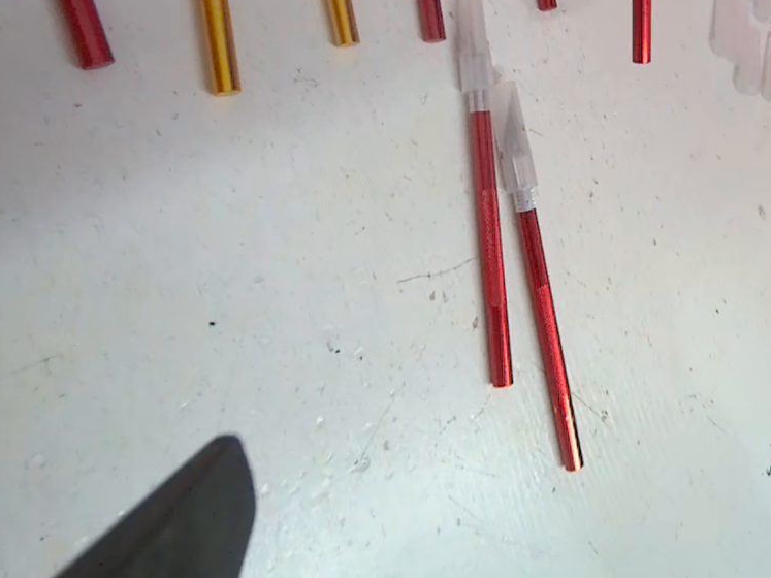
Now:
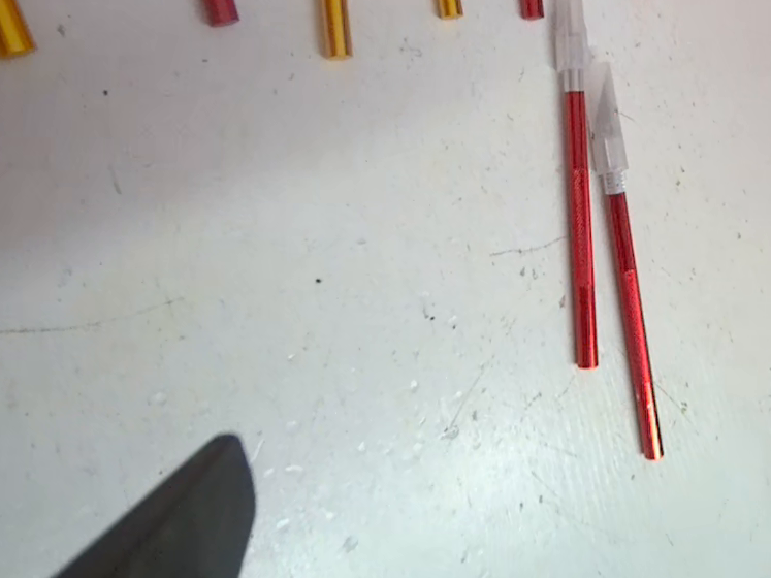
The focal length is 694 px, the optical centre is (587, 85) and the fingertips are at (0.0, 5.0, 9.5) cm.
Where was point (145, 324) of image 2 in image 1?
[18, 385]
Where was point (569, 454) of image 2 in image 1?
[487, 474]
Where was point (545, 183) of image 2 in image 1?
[453, 205]
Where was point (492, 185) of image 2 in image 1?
[397, 211]
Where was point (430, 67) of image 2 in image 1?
[327, 97]
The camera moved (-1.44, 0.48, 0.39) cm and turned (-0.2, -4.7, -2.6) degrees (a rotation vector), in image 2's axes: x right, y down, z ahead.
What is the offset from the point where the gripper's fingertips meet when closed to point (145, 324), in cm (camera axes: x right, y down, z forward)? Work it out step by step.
In image 1: (18, 385)
Lens distortion: small
Without the rotation = (18, 385) rotated by (0.2, 4.7, 2.6) degrees = (96, 341)
Shift in x = 96 − 145 = -49 px
Pixels from centre = 96 − 587 = -491 px
Depth = (focal length × move right − pixels from centre × move ahead) ÷ shift = (694 × (-1.44) − (-491) × 0.39) ÷ (-49) = (-999.36 − (-191.49)) ÷ (-49) = -807.87 ÷ (-49) = 16.5 cm
Right of the camera ≈ -10.6 cm
Down from the camera ≈ 5.3 cm
From the fingertips = (right, down, depth) − fingertips = (-10.6, 5.3, 16.5) − (0.0, 5.0, 9.5) = (-10.6, 0.3, 7.0) cm
Between the fingers? no
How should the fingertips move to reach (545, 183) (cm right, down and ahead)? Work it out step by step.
In image 1: (453, 205)
Lens distortion: small
Without the rotation = (453, 205) rotated by (0.2, 4.7, 2.6) degrees = (506, 196)
Shift in x = 506 − 545 = -39 px
Pixels from centre = 506 − 587 = -81 px
Depth = (focal length × move right − pixels from centre × move ahead) ÷ shift = (694 × (-1.44) − (-81) × 0.39) ÷ (-39) = (-999.36 − (-31.59)) ÷ (-39) = -967.77 ÷ (-39) = 24.8 cm
Right of the camera ≈ -1.5 cm
Down from the camera ≈ 3.3 cm
From the fingertips = (right, down, depth) − fingertips = (-1.5, 3.3, 24.8) − (0.0, 5.0, 9.5) = (-1.5, -1.7, 15.3) cm
Between the fingers? no
